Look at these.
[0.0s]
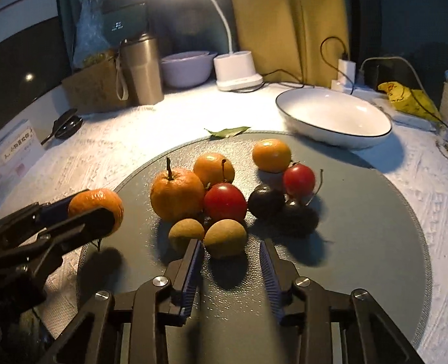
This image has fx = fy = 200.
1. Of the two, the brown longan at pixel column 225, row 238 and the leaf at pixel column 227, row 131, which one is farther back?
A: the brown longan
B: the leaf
B
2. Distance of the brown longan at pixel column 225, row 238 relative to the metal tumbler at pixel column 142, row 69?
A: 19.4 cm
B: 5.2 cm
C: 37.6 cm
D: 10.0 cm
C
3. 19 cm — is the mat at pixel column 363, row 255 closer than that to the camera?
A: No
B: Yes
B
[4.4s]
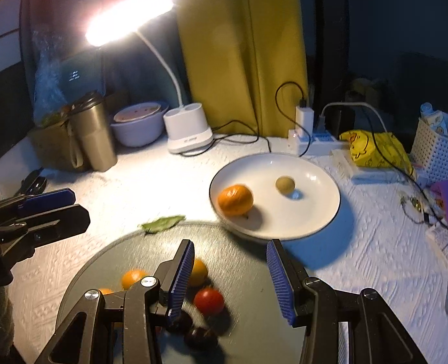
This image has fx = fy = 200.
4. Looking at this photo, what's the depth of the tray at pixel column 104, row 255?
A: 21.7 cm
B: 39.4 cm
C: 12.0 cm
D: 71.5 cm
A
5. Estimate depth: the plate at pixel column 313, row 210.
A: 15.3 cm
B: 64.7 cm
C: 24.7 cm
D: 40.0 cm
C
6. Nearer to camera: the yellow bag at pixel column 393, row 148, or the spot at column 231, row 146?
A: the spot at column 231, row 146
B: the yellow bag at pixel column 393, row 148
B
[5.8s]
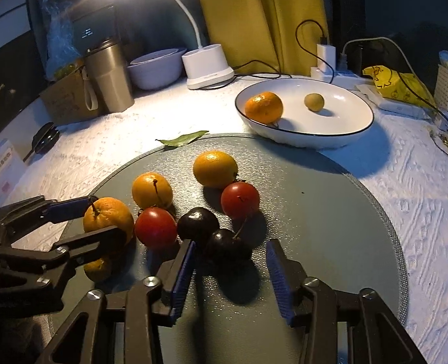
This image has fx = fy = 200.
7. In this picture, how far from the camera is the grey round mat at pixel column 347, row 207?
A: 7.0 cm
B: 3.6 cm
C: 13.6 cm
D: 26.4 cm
C
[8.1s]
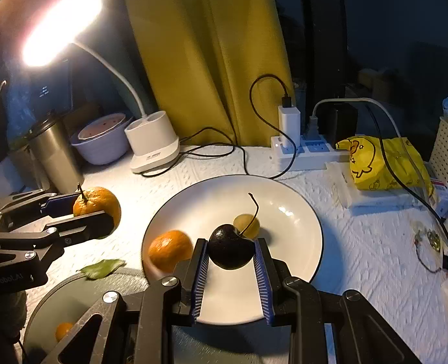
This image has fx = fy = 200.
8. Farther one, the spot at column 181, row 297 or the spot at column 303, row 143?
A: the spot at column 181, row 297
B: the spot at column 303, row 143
B
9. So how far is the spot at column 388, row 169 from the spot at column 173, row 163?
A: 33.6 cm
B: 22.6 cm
A
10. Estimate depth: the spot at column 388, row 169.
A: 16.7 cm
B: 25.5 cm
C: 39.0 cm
A
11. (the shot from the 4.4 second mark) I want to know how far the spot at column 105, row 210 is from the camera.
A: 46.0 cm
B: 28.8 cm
B
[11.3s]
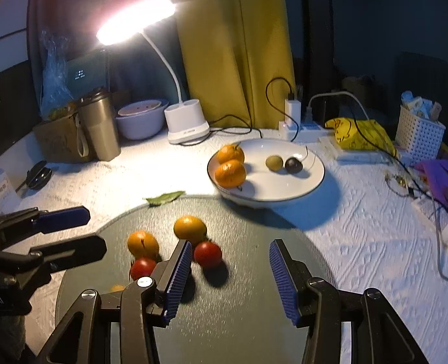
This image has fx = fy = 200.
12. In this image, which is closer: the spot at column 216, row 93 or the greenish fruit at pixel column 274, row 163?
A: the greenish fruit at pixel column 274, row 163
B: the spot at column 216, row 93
A
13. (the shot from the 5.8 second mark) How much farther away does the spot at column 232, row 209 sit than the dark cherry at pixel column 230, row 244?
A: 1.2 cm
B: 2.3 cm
B
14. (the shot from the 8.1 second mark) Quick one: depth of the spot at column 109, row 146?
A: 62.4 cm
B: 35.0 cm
B
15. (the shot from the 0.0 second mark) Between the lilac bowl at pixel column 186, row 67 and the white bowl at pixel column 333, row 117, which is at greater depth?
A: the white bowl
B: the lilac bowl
B
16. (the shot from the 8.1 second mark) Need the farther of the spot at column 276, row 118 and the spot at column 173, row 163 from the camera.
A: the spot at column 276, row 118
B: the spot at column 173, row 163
B
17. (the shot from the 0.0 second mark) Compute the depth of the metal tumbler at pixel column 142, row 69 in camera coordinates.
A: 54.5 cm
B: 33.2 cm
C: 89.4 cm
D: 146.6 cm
B
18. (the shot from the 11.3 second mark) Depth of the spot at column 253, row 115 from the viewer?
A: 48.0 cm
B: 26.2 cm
A
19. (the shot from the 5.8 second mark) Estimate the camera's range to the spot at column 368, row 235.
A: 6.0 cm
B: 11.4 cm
B
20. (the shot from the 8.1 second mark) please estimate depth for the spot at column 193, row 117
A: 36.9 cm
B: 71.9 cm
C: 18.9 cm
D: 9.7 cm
A
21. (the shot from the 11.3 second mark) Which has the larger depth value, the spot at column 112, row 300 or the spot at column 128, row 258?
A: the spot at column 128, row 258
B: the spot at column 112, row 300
A
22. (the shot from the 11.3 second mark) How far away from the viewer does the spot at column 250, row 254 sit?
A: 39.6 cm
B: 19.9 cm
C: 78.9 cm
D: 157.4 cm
B
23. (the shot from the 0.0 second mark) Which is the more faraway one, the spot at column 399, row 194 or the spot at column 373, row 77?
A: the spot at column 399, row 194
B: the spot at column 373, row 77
B
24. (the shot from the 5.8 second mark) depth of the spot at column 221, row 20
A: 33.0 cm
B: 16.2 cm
A
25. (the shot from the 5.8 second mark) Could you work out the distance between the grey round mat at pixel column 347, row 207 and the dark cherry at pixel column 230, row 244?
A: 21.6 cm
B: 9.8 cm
B
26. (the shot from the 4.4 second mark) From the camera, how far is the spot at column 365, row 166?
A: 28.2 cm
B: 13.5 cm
A
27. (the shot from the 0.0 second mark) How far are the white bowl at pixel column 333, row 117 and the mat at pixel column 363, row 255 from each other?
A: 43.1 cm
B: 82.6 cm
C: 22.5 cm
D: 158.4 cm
C
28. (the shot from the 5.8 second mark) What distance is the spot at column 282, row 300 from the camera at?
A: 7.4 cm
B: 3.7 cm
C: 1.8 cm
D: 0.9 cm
A
